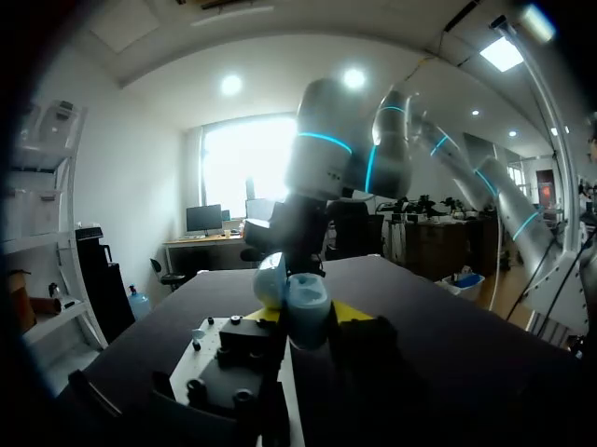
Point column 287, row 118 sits 2.61 meters from the camera.
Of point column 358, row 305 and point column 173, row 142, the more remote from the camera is point column 173, row 142.
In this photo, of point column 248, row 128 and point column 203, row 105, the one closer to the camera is point column 203, row 105.
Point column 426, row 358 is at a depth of 0.17 meters.
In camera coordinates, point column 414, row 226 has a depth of 1.78 meters.
